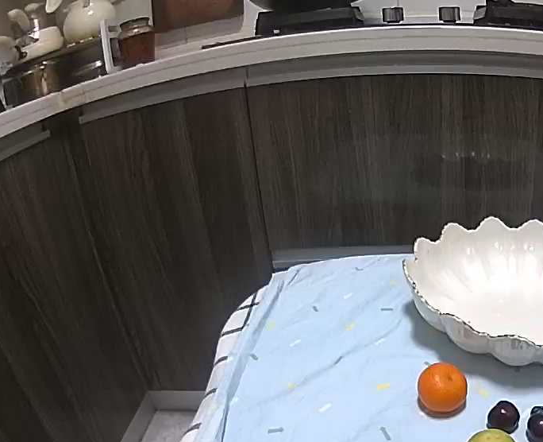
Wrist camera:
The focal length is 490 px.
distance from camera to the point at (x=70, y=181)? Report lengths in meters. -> about 0.923 m
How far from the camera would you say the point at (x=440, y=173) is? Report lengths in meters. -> about 0.778 m
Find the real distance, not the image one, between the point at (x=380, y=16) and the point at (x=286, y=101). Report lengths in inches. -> about 23.4 in
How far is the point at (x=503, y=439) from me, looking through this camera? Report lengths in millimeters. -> about 310 mm
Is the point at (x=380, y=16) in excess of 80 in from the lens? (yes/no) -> no
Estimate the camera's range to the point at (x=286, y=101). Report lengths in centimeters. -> about 79.9 cm
